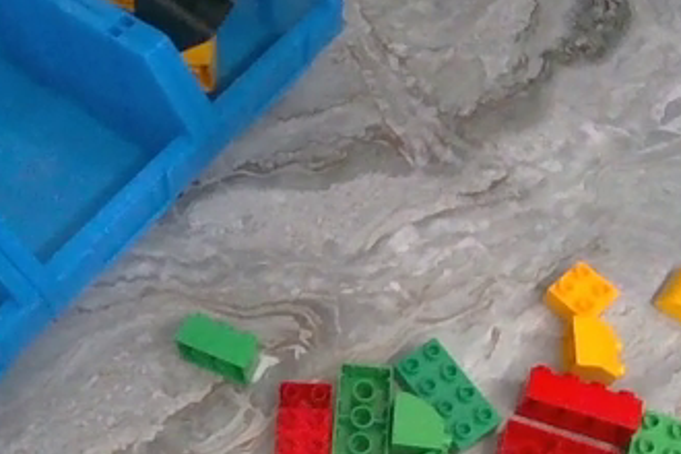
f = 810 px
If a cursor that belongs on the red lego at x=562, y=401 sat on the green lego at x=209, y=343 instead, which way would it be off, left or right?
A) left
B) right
A) left
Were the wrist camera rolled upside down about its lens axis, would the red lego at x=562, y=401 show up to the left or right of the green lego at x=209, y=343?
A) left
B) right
A) left
